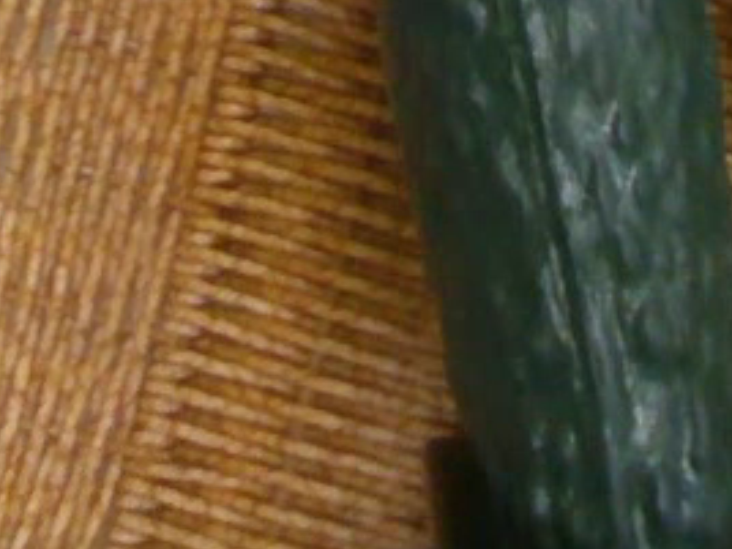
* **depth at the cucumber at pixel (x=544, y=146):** 15.3 cm
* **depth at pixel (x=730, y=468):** 15.5 cm
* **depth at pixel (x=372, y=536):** 25.1 cm
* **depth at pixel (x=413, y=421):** 25.0 cm
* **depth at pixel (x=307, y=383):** 25.4 cm
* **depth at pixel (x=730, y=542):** 15.4 cm
